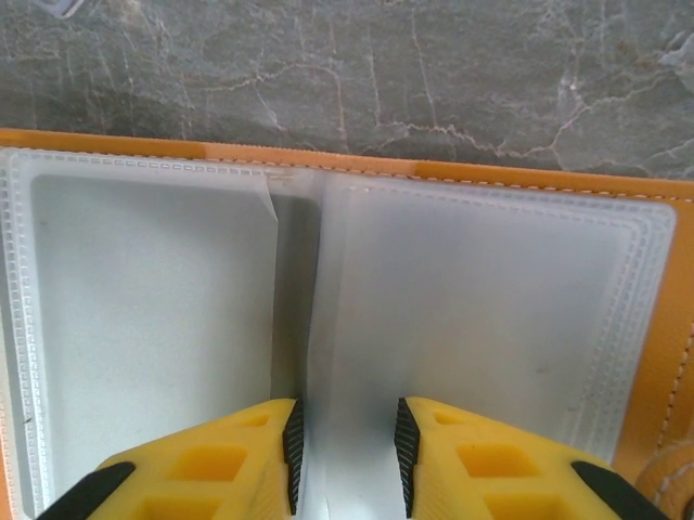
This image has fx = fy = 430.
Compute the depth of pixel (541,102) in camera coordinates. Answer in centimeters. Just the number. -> 7.9
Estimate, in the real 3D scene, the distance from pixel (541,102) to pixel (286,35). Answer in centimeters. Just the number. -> 5.1
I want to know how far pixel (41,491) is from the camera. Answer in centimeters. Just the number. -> 10.6
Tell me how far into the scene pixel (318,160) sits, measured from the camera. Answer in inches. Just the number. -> 3.2
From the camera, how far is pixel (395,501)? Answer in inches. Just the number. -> 3.6
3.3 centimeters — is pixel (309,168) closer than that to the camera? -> No
